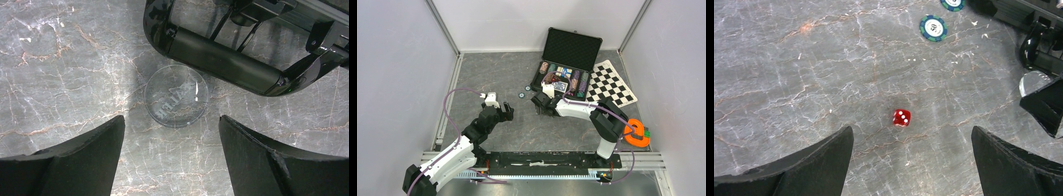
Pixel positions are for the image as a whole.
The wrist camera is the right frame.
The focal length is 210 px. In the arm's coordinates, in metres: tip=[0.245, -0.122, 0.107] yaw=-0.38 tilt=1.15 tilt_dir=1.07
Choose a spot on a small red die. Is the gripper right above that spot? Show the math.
Small red die: pixel (902, 117)
Spot straight below the gripper: (891, 142)
Error right in the picture ~ 0.009 m
Error up in the picture ~ 0.026 m
Picture right, in the arm's axes = (cos(yaw), sin(yaw)) = (cos(-0.38), sin(-0.38)) = (0.929, -0.371)
Picture up, in the arm's axes = (-sin(yaw), cos(yaw)) = (0.371, 0.929)
Move = error right * picture right + error up * picture up = 0.009 * (0.929, -0.371) + 0.026 * (0.371, 0.929) = (0.018, 0.021) m
Target = tip + move = (0.245, -0.122) + (0.018, 0.021) = (0.263, -0.101) m
Length of the move = sqrt(0.018**2 + 0.021**2) = 0.028 m
Lined up (within 0.02 m)? 0.028 >= 0.02, so no
